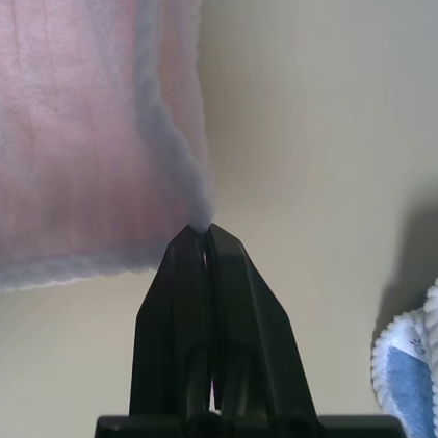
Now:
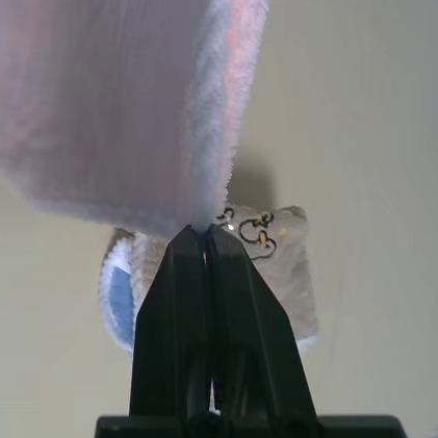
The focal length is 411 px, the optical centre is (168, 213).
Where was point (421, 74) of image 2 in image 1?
out of view
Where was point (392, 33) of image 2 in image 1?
out of view
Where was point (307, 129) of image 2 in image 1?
out of view
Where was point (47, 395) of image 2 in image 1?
out of view
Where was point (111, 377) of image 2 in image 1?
out of view
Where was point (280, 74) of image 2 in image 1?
out of view
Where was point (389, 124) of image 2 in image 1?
out of view
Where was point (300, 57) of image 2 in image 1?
out of view
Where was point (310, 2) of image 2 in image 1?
out of view
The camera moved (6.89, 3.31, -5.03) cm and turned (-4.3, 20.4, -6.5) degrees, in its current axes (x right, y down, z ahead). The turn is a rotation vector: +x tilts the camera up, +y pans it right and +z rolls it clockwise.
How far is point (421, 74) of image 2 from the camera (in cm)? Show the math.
Match in image 1: out of view, so can't triangulate
Depth by eye: about 42.0 cm
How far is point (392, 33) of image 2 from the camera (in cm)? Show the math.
Match in image 1: out of view, so can't triangulate
Depth by eye: about 38.6 cm
